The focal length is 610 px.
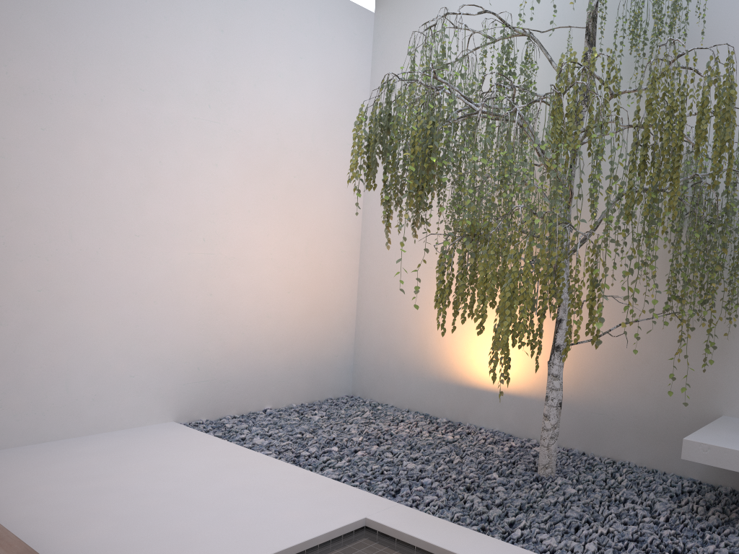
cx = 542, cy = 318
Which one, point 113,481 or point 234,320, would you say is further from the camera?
point 234,320

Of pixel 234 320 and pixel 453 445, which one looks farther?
pixel 234 320

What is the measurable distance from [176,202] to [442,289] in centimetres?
227

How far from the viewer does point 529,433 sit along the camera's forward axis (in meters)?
4.28

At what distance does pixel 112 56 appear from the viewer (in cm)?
352

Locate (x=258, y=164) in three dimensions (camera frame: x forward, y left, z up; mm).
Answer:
(4343, 2037, 1102)

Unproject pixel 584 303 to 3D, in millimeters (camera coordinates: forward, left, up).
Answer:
(4023, -294, 97)

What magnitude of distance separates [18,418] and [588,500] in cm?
316

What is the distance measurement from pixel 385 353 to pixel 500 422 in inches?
50.4

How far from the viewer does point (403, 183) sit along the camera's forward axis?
3001 mm

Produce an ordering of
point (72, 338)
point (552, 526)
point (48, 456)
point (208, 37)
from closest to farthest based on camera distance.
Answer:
point (552, 526), point (48, 456), point (72, 338), point (208, 37)

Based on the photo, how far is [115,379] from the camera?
3.73 metres

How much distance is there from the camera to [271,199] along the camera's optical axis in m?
4.46

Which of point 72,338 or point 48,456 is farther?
point 72,338

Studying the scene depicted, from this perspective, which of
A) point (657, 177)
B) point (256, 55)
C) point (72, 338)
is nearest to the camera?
point (657, 177)

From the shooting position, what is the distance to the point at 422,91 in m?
2.71

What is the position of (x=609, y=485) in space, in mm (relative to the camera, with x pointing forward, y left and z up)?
(3471, -414, -960)

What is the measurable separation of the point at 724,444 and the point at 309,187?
3.63 metres

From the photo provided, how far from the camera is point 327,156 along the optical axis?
15.8 feet

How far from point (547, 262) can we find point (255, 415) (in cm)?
307

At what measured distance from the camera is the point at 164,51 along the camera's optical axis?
3.75 m

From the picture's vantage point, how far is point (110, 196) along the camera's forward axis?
3.59 meters

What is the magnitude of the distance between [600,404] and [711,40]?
2303mm
